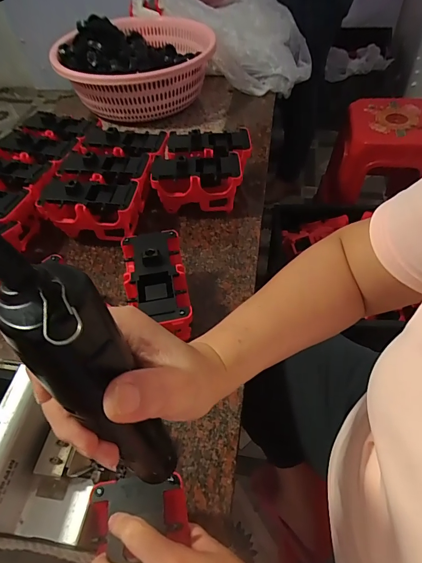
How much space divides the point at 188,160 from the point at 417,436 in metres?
0.514

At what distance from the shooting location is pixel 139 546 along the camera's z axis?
25.6cm

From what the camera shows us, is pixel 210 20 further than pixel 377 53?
No

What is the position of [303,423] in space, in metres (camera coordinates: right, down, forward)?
(0.148, 0.227, 0.566)

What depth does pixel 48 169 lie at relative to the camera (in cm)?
63.1

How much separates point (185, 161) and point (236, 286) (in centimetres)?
22.9

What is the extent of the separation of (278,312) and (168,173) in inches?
16.14

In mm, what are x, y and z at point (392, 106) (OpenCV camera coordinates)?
(616, -593, 1200)

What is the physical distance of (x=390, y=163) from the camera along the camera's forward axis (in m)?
1.142

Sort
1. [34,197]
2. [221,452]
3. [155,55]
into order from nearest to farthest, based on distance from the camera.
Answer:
[221,452]
[34,197]
[155,55]

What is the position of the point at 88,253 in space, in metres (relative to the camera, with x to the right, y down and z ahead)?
(-0.212, -0.049, 0.612)

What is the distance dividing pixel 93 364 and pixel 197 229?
512 millimetres

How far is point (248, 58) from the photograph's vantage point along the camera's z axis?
90.0 cm

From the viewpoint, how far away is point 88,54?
0.822 meters

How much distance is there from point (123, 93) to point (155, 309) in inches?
23.11

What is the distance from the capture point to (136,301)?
0.441m

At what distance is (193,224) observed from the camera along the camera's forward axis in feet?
2.122

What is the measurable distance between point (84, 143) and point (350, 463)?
2.165 feet

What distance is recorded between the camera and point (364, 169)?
117.3 cm

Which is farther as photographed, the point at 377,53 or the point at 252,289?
the point at 377,53

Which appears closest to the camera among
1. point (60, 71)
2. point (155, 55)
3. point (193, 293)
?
point (193, 293)

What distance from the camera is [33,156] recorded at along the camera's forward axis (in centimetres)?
66.5

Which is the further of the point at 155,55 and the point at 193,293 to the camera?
the point at 155,55
